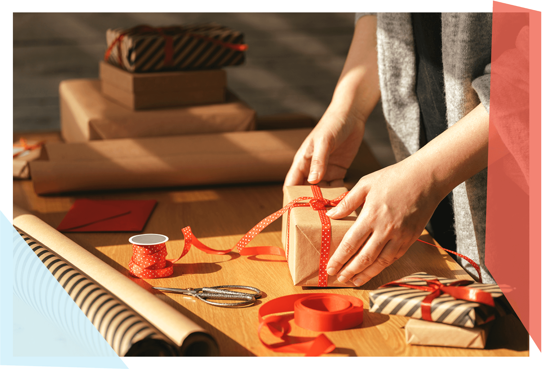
the kraft paper wrapped gift at (145, 123) distance to camera - 148 centimetres
the wrapped gift with red bow at (174, 48) rearward offset from the roll of striped wrapping paper at (107, 310) - 61 centimetres
the spot at (315, 317) depth from viewpoint - 94 centimetres
the spot at (132, 79) depth from viewpoint - 149 centimetres
range to the spot at (59, 267) - 100 centimetres
estimated depth of the spot at (241, 122) - 154 centimetres
the kraft paper wrapped gift at (145, 123)–the roll of striped wrapping paper at (107, 310) distance - 63 centimetres
